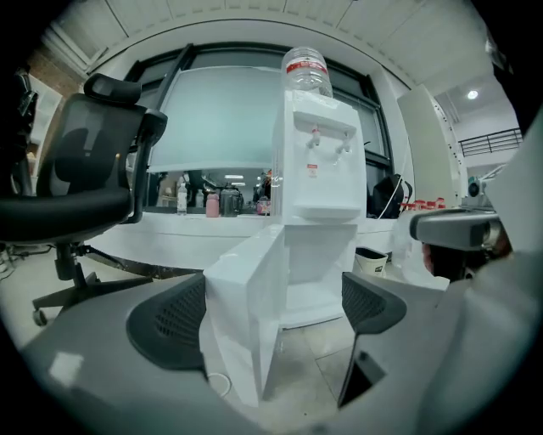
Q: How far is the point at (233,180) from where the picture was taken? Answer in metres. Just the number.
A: 1.025
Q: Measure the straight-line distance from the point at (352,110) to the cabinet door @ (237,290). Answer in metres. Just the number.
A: 0.603
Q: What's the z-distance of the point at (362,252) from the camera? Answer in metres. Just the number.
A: 0.728
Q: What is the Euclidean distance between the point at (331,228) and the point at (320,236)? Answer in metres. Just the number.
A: 0.045
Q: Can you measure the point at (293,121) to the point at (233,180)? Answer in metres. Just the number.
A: 0.791
